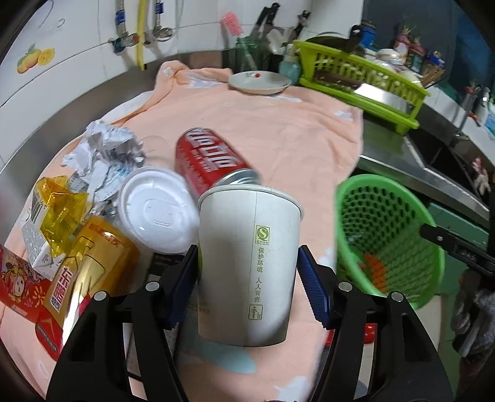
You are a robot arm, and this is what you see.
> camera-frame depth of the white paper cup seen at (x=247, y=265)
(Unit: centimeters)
8.7 cm
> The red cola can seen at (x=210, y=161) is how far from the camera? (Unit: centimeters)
17.3 cm
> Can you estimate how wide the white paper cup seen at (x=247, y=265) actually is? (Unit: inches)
2.1 in
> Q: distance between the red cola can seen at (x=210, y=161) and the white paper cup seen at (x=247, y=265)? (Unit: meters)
0.115 m
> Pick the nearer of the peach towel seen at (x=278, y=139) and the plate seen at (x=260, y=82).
the peach towel
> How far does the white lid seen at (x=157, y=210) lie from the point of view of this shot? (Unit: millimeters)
174 mm
